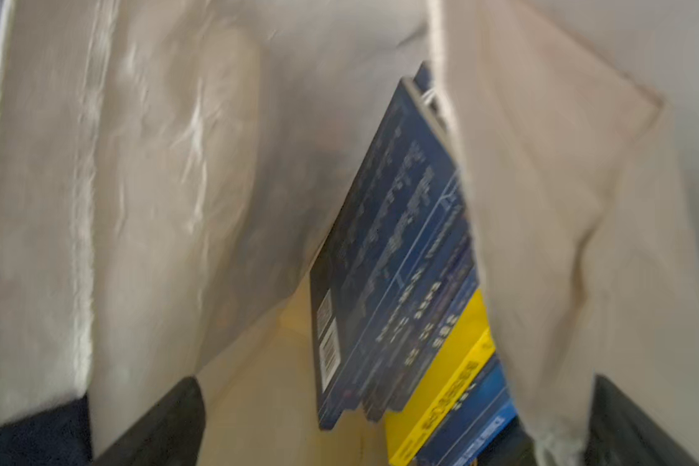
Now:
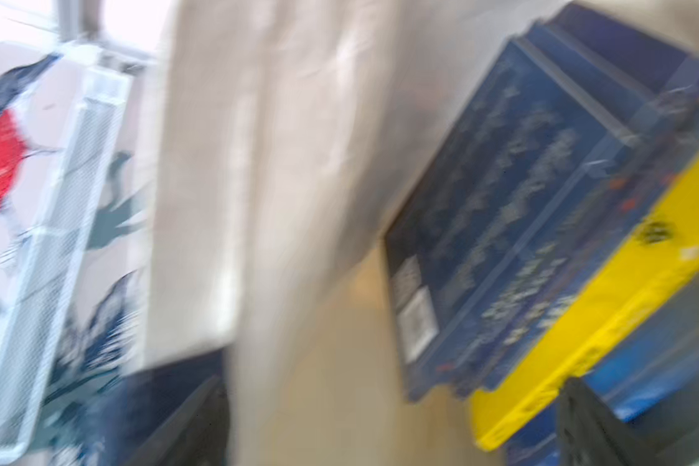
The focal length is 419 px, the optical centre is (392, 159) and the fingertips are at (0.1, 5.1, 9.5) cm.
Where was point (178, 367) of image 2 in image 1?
[26, 423]
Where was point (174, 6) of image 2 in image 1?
out of view
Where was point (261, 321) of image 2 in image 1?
[120, 372]
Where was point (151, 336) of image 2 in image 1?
out of view
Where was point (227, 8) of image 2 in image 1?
[53, 110]
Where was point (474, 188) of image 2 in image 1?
[372, 222]
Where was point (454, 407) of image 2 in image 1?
[369, 430]
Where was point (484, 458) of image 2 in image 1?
out of view
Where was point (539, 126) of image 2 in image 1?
[413, 164]
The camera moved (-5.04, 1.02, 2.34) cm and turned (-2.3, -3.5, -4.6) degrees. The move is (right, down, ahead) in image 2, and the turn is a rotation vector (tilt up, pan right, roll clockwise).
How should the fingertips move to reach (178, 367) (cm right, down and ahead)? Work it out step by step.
In image 1: (26, 423)
Lens distortion: small
Corrected for the turn = (26, 423) rotated by (2.3, 3.5, 4.6) degrees = (59, 361)
Parallax in x = 59 - 178 = -119 px
Pixels from centre = 59 - 392 = -333 px
Depth = (focal length * move right - pixels from centre * move ahead) / parallax = (419 * (-5.04) - (-333) * 2.34) / (-119) = (-2111.76 - (-779.22)) / (-119) = -1332.54 / (-119) = 11.2 cm
Right of the camera ≈ -5.7 cm
Down from the camera ≈ 5.2 cm
From the fingertips = (right, down, depth) - fingertips = (-5.7, 5.2, 11.2) - (0.1, 5.1, 9.5) = (-5.8, 0.1, 1.7) cm
If I closed now, would that point be between the fingertips? no
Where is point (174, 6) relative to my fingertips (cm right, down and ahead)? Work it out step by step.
In image 1: out of view, so can't triangulate
Depth by eye ≈ 9.7 cm
Right of the camera ≈ -5.1 cm
Down from the camera ≈ -3.3 cm
From the fingertips = (right, down, depth) - fingertips = (-5.1, -3.3, 9.7) - (0.1, 5.1, 9.5) = (-5.2, -8.4, 0.2) cm
If I closed now, would that point be between the fingertips? no
